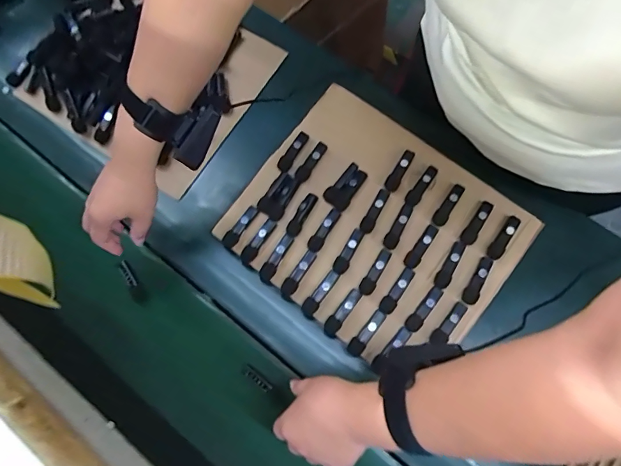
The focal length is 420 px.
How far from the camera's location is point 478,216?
0.561 m

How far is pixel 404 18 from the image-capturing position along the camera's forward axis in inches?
58.09

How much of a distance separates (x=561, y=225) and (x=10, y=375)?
62.1 centimetres

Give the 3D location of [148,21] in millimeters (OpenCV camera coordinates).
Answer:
(-151, -196, 392)

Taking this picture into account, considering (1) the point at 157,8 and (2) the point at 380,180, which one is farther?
(2) the point at 380,180

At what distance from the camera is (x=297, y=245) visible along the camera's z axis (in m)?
0.569

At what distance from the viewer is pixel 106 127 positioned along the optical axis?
65.5 cm

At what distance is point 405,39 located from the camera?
1.482 metres

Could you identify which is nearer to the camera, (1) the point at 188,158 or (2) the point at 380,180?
(1) the point at 188,158

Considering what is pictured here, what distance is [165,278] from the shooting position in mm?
604

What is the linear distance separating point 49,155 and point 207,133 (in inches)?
16.18

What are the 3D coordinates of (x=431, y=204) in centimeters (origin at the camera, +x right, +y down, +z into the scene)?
(16.3, -3.8, 56.9)

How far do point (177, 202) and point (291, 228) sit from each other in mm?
184

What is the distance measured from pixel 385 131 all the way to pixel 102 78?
1.433ft

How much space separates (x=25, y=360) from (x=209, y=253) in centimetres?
44.7

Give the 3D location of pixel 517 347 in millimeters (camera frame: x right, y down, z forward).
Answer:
(146, 80, 296)

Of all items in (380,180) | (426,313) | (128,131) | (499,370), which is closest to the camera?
(499,370)

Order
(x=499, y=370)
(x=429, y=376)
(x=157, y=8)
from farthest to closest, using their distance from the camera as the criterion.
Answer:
(x=157, y=8), (x=429, y=376), (x=499, y=370)

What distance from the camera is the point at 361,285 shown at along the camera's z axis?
544 mm

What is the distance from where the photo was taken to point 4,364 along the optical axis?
0.145 m

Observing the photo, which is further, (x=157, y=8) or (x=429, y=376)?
(x=157, y=8)

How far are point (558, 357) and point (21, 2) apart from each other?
0.957 m

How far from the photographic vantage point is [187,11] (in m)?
0.371
